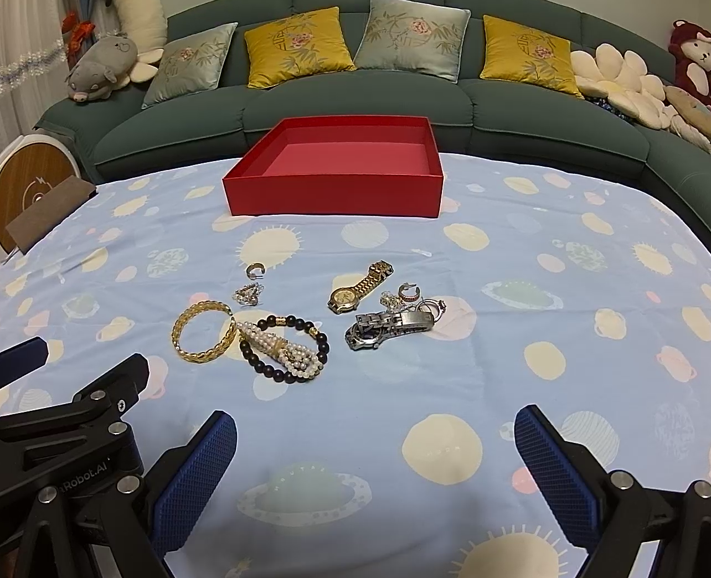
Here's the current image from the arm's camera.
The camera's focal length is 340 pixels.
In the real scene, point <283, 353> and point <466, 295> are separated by 152 millimeters, point to point.
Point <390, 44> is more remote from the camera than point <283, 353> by 854 millimeters.
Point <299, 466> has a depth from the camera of 177 millimeters.
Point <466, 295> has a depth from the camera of 270 millimeters.
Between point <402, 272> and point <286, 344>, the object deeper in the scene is point <402, 272>.
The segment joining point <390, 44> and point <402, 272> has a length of 1233 millimeters.
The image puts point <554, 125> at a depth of 838 millimeters.
